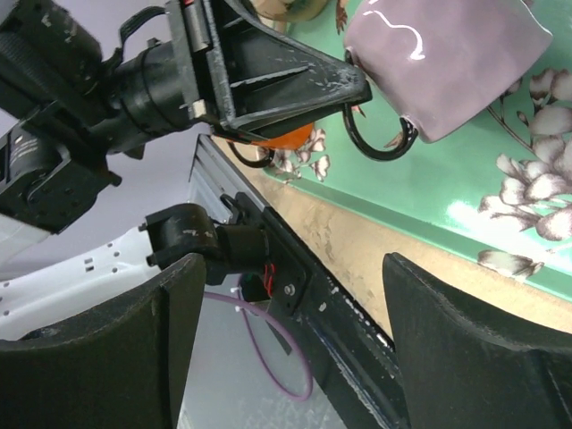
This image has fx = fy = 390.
Input: How far apart, point to point, are the spot at pixel (36, 213) and the spot at pixel (257, 176), in cm? Answer in JSON.
Output: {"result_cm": 29.6}
Input: Report the depth value at the spot at pixel (131, 334). In cm, please. Answer in JSON.
Output: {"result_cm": 8.5}
Input: Tell me the distance between the camera and the spot at pixel (474, 315). In cm, please. Answer in JSON.
Output: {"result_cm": 8.4}
Input: I'd like the distance from the camera to the spot at pixel (494, 336). In cm, please. Answer in JSON.
Output: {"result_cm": 6.9}
